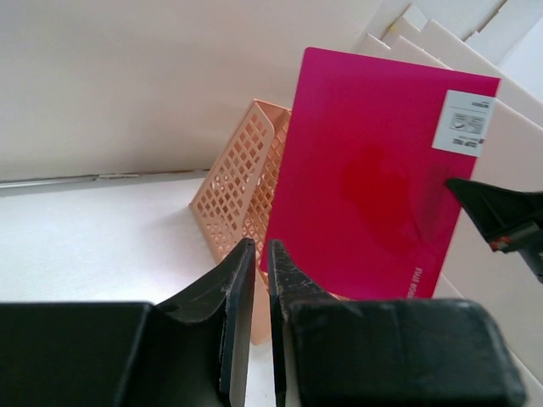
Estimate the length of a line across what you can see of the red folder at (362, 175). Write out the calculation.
True size ~ 21.7 cm
Opposite edges: (283, 159), (451, 194)
Size in pixels = sqrt((451 - 283)**2 + (194 - 159)**2) = 172 px
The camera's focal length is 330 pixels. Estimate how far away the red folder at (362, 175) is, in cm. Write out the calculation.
Depth = focal length * true size / size in pixels = 330 * 21.7 / 172 = 41.6 cm
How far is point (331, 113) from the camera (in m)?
0.426
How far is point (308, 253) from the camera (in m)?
0.456
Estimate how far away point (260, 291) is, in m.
0.542
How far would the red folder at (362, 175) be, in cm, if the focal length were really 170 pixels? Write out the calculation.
Depth = focal length * true size / size in pixels = 170 * 21.7 / 172 = 21.4 cm
